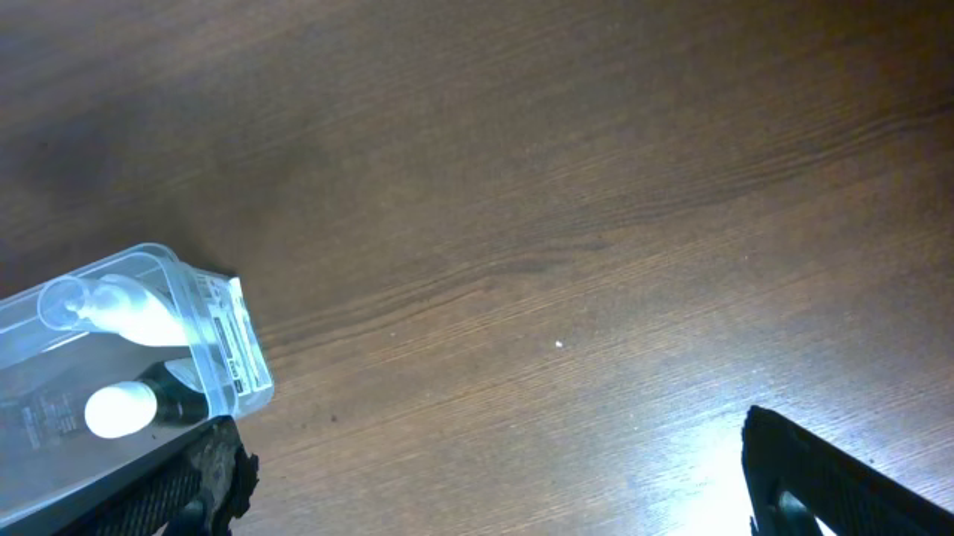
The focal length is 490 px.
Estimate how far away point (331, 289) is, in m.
0.398
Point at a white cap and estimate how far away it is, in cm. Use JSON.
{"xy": [121, 404], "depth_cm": 28.5}
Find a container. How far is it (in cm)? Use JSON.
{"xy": [64, 359], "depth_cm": 40.2}
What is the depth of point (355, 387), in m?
0.388
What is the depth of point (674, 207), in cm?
39.2
